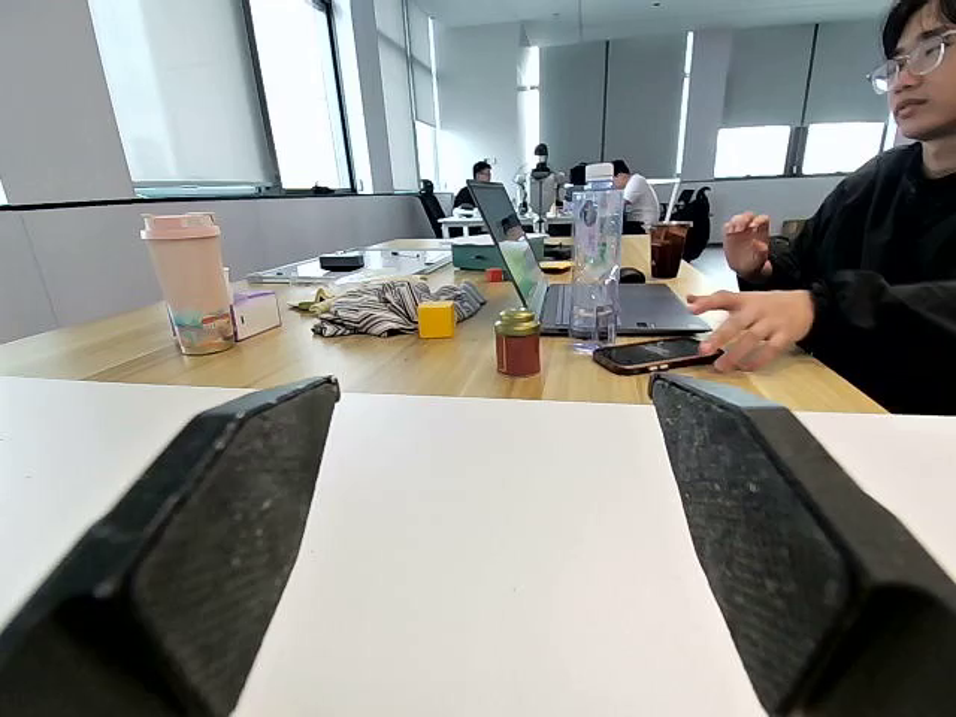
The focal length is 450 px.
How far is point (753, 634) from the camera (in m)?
0.068
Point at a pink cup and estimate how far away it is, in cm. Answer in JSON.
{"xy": [184, 242], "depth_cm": 59.1}
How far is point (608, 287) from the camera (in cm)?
57.3
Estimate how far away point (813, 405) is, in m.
0.432
